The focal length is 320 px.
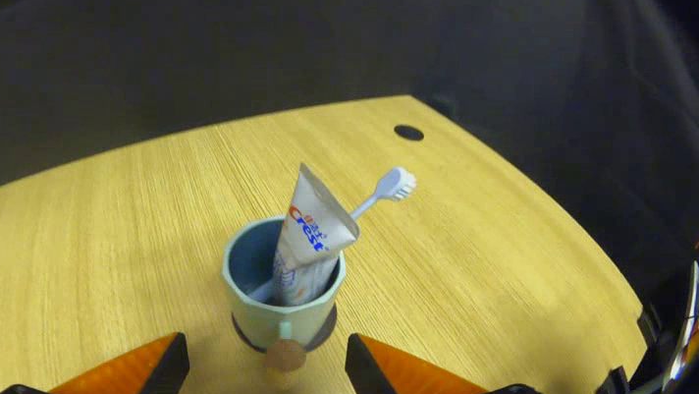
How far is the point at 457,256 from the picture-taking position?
345 millimetres

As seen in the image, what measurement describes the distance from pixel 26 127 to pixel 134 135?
159 mm

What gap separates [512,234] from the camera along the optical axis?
1.274 ft

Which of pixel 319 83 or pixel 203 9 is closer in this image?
pixel 203 9

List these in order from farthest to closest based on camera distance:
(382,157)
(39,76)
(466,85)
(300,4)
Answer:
(466,85) > (382,157) > (300,4) > (39,76)

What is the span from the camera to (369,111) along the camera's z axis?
0.571 metres

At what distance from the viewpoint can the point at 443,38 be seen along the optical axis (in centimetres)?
52.7

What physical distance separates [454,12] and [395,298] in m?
0.556

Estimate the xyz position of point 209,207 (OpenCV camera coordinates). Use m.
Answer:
(-0.168, 0.014, 0.352)

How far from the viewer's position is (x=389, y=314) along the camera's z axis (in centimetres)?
27.4

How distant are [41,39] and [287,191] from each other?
371 millimetres

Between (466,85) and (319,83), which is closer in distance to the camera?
(319,83)

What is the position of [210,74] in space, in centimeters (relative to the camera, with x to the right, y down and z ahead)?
(-16.8, -18.4, 34.7)

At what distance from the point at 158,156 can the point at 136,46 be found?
7.82 inches

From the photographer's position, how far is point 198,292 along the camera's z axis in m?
0.265

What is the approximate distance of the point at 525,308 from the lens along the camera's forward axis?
29.7 cm

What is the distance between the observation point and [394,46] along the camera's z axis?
48.8 centimetres
